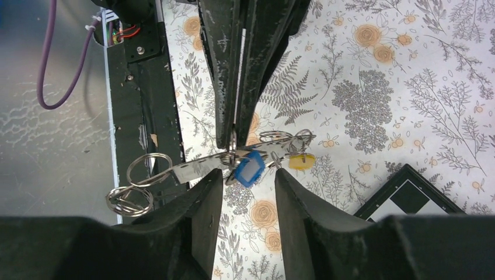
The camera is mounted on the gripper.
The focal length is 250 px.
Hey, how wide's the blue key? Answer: 0.019m.
